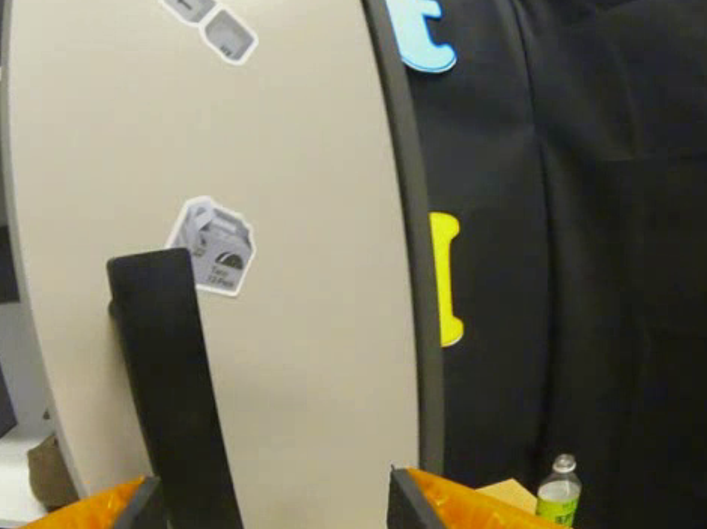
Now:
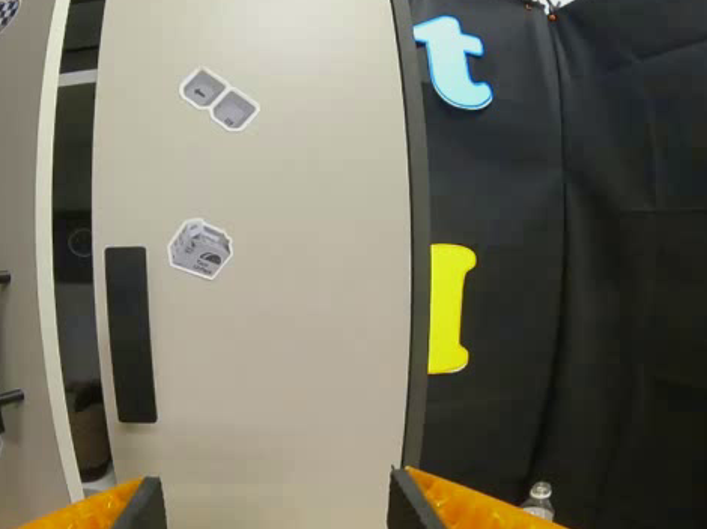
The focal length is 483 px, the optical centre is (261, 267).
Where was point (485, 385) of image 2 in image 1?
[483, 354]
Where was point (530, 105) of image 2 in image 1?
[495, 64]
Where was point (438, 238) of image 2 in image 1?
[432, 204]
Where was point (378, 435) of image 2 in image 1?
[392, 421]
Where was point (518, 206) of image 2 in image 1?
[495, 166]
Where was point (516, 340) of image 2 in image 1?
[510, 305]
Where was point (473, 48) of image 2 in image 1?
[431, 11]
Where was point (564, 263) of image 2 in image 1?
[549, 222]
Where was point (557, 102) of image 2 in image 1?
[522, 60]
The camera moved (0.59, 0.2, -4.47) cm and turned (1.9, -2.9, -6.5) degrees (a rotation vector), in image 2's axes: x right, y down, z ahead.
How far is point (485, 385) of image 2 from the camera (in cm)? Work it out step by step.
In image 1: (483, 354)
Lens distortion: too large to triangulate
Depth by eye ~ 107.5 cm
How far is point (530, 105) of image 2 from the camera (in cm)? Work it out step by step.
In image 1: (495, 64)
Lens distortion: too large to triangulate
Depth by eye ~ 107.4 cm
